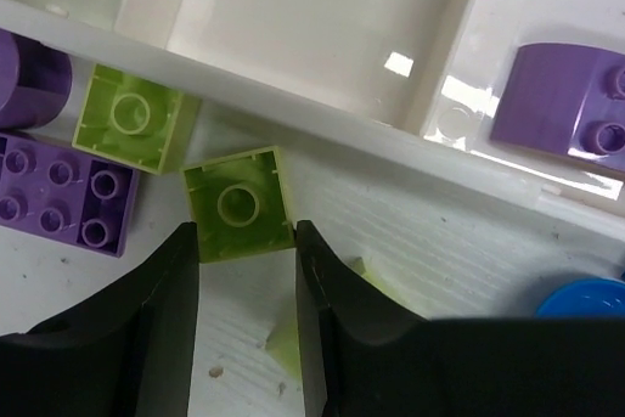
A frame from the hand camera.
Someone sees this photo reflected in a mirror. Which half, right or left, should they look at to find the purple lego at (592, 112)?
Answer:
left
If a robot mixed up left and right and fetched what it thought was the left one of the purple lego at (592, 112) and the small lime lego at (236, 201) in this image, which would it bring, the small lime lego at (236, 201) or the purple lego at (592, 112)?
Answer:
the purple lego
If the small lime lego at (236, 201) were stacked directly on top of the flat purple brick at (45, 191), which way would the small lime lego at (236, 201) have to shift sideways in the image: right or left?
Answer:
left
